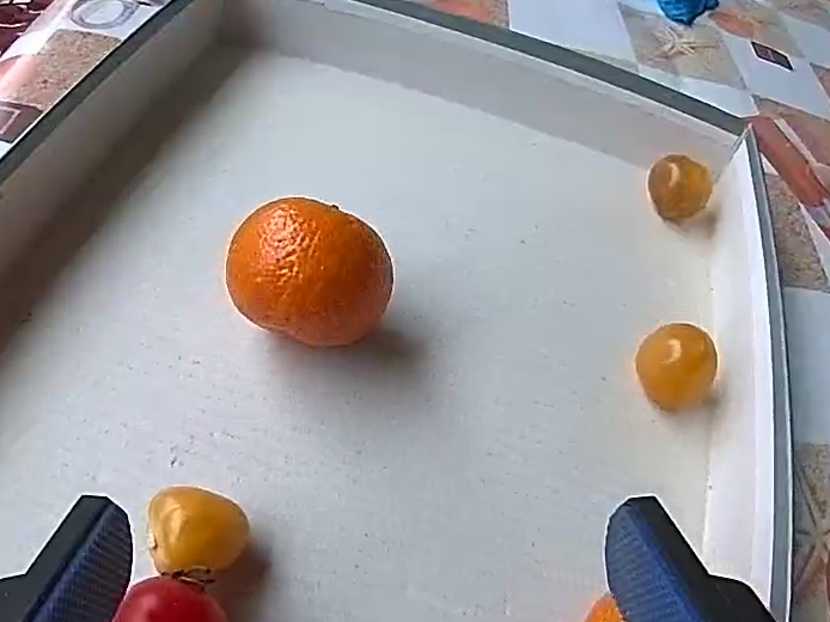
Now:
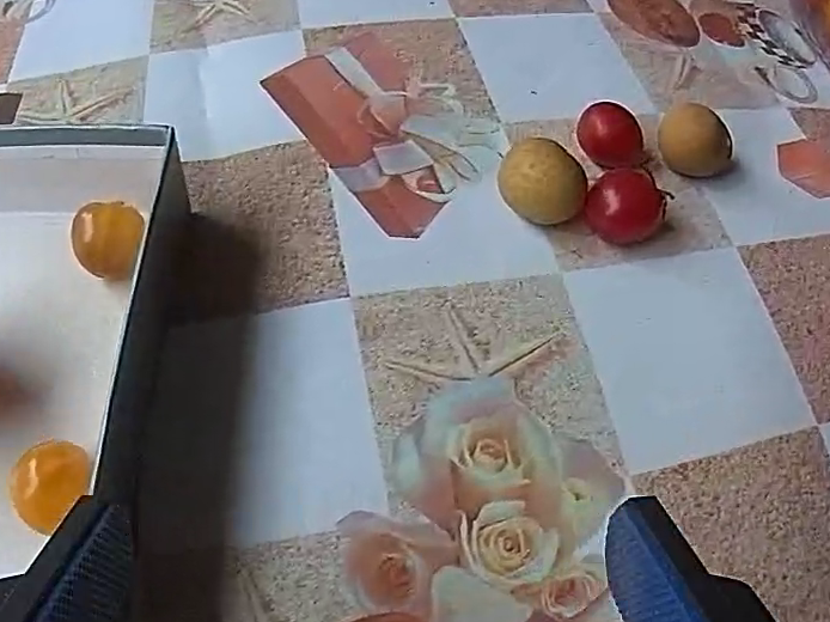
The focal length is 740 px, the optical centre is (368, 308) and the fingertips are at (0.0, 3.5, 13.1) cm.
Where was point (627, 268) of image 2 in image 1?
out of view
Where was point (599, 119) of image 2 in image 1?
out of view
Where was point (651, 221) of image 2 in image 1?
out of view
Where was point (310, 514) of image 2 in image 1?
out of view
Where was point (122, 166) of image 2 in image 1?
[693, 136]
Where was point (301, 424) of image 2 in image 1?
[821, 369]
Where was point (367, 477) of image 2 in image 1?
out of view
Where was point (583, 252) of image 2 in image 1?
out of view
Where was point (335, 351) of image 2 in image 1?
out of view
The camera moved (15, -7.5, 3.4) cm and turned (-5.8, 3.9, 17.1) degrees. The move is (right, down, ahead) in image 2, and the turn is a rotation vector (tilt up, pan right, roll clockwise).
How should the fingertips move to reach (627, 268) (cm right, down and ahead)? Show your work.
Same point in image 1: out of view, so can't triangulate
Estimated depth ≈ 21.8 cm
Right of the camera ≈ 8.0 cm
Down from the camera ≈ -1.2 cm
Offset = (right, down, depth) - fingertips = (8.0, -1.2, 21.8) - (0.0, 3.5, 13.1) = (8.0, -4.7, 8.7) cm
Would the fingertips close on that exact spot? no
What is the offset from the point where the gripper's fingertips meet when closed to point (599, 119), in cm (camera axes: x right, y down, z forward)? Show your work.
Same point in image 1: out of view, so can't triangulate
Estimated depth ≈ 23.1 cm
Right of the camera ≈ 7.7 cm
Down from the camera ≈ -6.3 cm
Offset = (right, down, depth) - fingertips = (7.7, -6.3, 23.1) - (0.0, 3.5, 13.1) = (7.7, -9.8, 10.0) cm
Would the fingertips close on that exact spot? no
